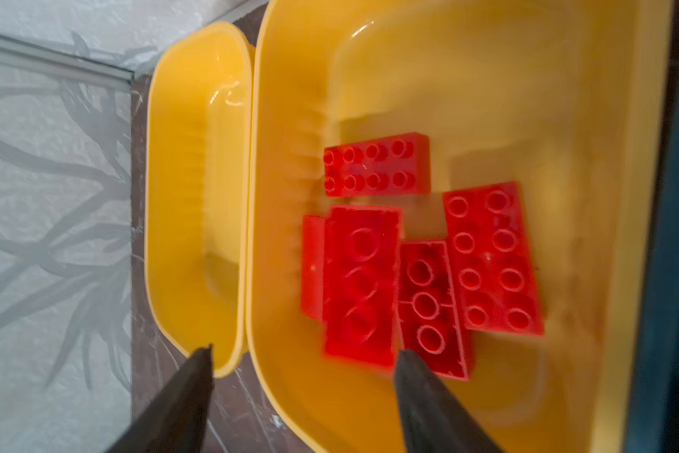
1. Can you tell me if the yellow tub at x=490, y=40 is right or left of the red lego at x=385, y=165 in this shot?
right
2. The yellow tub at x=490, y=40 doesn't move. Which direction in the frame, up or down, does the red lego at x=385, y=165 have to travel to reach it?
up
